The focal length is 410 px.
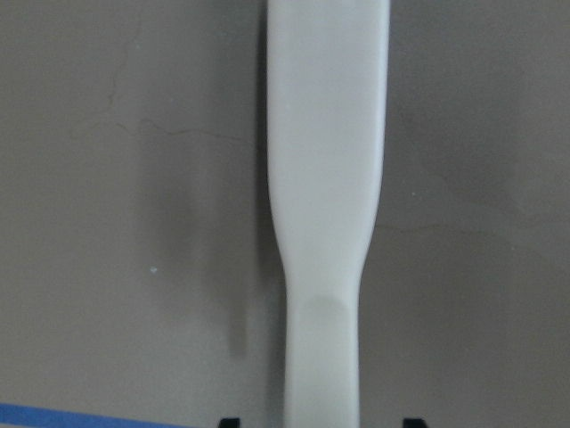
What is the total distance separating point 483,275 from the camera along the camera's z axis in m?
0.190

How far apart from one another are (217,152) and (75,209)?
7.0cm

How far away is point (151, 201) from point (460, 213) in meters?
0.141

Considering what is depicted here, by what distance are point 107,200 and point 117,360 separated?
75mm

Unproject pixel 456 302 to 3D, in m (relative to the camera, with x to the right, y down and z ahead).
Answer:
(0.079, 0.042, 0.191)

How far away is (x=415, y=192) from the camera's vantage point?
0.615 ft

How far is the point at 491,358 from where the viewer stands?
19.2cm

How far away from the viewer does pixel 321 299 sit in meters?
0.144

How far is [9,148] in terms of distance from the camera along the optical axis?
0.611 feet

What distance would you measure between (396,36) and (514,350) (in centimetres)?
15.4

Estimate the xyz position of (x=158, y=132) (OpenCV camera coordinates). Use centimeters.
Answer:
(-5.7, -3.6, 18.6)

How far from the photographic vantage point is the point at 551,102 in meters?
0.184

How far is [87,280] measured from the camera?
19.1 cm

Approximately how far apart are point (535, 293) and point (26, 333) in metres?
0.238

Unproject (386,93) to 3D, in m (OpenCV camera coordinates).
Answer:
(0.045, -0.053, 0.184)

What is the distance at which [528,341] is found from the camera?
0.192 metres

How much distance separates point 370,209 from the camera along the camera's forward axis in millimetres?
147
